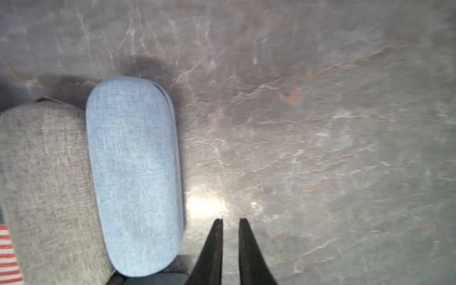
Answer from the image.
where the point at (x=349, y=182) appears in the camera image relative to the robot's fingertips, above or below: above
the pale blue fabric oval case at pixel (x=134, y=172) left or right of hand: left
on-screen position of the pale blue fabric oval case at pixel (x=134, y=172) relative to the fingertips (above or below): above
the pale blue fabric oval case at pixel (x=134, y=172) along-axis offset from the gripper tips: 0.035 meters
